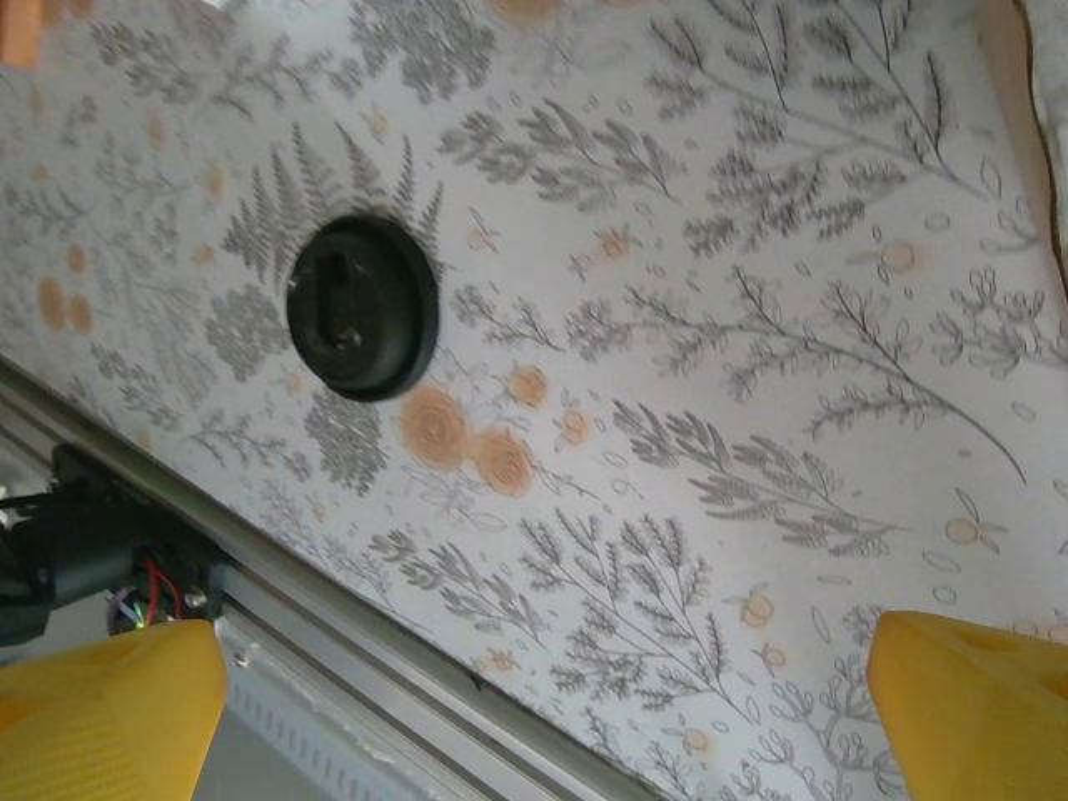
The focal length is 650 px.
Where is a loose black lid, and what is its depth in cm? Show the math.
Location: (359, 306)
Edge pixels: (362, 214), (362, 401)
Apparent size = 401 − 214 = 187 px
Real size ≈ 8.8 cm
Distance = focal length × real size / apparent size = 650 × 8.8 / 187 = 30.6 cm
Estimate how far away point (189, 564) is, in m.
0.42
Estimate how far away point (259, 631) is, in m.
0.42
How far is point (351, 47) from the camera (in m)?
0.29
